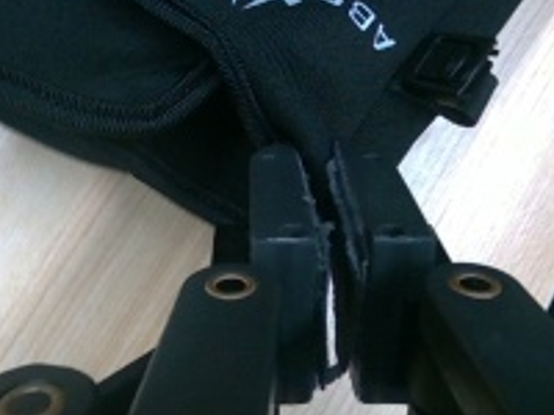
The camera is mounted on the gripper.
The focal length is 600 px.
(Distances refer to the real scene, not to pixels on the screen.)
What distance is there between the point at 62,23 and the point at 375,314? -> About 79 millimeters apart.
Give me the range from the camera to the point at 450,53. -> 130 millimeters or so.
What's the camera's distance to the point at 375,314? -> 84 millimeters from the camera.
Please compare the point at 486,114 and the point at 62,23 and say which is nearer to the camera. -> It's the point at 62,23.
Less than 70 millimeters between the lens and the point at 54,31? Yes or no? -> No
